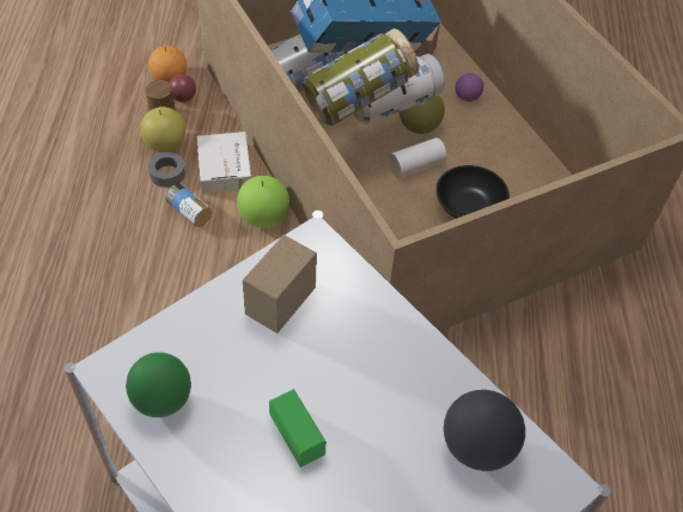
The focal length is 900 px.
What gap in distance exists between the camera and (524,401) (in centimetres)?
110.0

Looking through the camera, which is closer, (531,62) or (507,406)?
(507,406)

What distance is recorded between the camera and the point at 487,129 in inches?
53.83

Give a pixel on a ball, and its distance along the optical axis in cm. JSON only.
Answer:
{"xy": [183, 87], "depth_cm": 135.2}

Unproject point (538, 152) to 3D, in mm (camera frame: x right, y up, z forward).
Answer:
(288, 151, 1343)

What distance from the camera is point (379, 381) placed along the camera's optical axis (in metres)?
0.819

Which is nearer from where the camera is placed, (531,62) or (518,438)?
(518,438)

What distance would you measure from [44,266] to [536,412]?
2.169ft

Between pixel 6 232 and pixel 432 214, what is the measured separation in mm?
592

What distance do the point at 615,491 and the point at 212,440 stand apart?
0.505 metres

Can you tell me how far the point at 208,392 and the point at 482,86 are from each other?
765 mm

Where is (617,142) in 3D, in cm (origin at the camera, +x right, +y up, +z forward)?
(35.8, 14.7, 120.0)

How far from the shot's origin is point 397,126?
4.479ft

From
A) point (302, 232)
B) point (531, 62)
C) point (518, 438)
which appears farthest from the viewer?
point (531, 62)

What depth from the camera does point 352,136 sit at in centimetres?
134.8

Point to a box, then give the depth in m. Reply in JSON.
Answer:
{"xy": [280, 282], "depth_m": 0.808}

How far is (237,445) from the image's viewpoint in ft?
2.540

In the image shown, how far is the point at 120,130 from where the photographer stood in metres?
1.342

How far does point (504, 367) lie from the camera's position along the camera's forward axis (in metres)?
1.126
